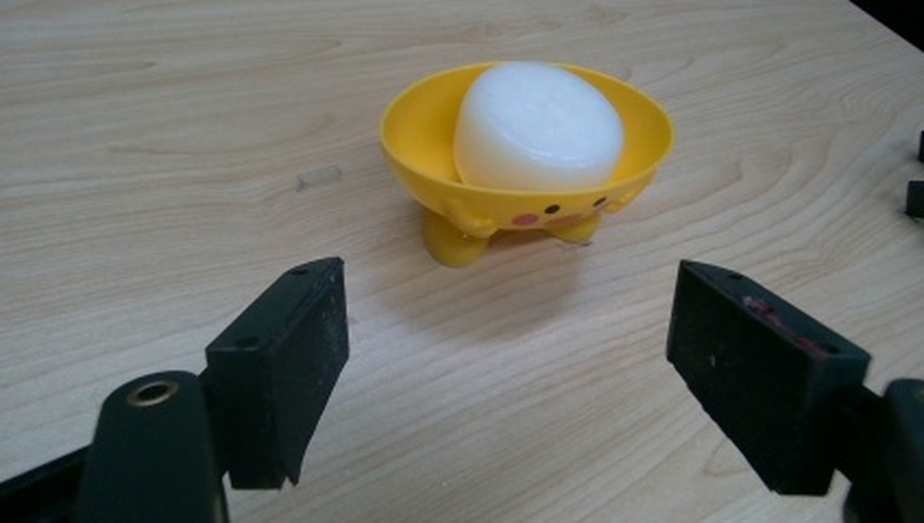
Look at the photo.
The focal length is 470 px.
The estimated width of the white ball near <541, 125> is 0.062 m.
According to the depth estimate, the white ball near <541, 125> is 0.173 m from the camera.
